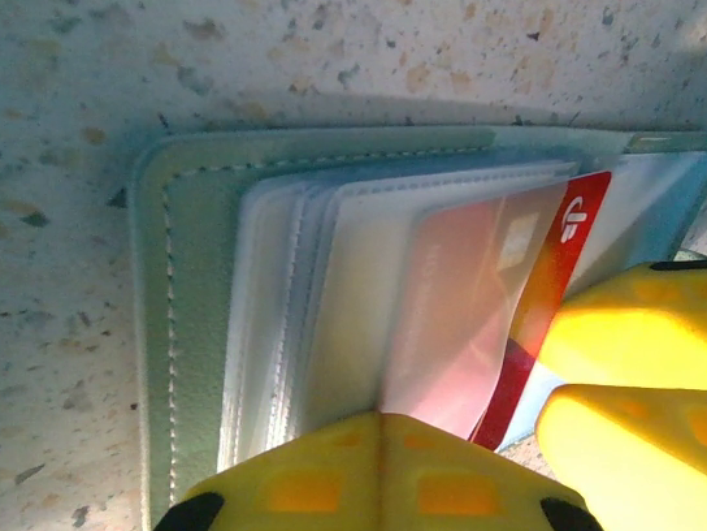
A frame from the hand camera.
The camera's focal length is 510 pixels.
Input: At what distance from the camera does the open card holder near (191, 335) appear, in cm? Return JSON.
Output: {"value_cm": 6.6}
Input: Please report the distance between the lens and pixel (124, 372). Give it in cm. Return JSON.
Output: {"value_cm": 7.1}
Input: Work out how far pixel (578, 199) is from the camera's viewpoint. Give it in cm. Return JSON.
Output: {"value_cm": 10.1}
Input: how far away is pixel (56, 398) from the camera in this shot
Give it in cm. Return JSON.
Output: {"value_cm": 6.7}
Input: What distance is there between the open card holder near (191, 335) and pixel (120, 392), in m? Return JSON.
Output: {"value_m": 0.016}
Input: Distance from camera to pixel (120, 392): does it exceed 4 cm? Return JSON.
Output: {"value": true}
